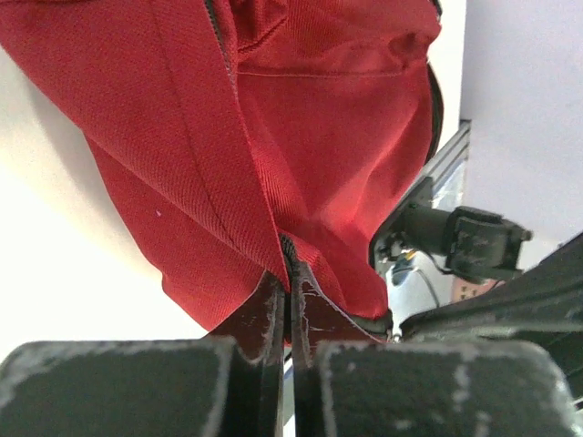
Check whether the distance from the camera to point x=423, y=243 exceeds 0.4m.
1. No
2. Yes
2
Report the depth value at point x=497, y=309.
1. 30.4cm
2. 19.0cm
2
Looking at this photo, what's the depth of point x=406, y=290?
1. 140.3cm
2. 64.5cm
2
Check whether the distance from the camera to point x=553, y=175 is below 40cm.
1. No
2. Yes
1
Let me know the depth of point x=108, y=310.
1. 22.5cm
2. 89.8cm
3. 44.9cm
1
